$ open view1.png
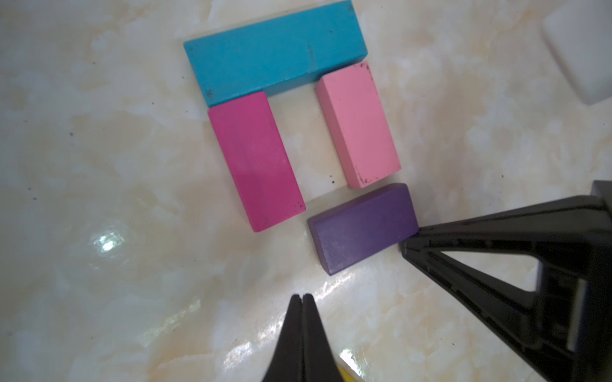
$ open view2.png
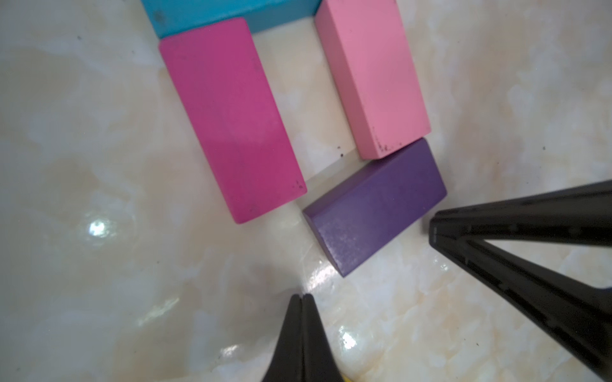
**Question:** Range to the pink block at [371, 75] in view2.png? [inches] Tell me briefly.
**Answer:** About 3.2 in.

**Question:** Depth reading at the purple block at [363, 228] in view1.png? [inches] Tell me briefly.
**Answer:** 4.7 in, roughly.

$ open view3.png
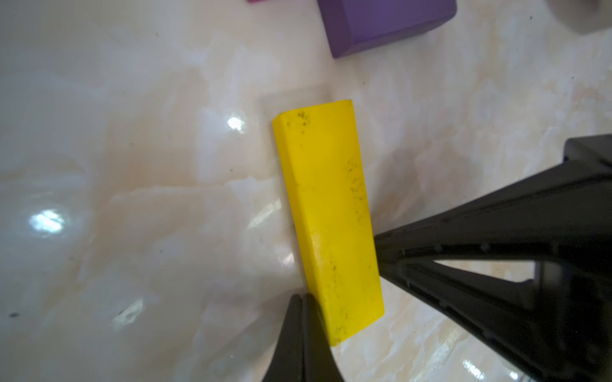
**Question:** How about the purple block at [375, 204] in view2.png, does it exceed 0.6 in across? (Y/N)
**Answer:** Y

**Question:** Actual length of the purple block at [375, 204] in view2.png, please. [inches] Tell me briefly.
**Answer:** Around 2.4 in long.

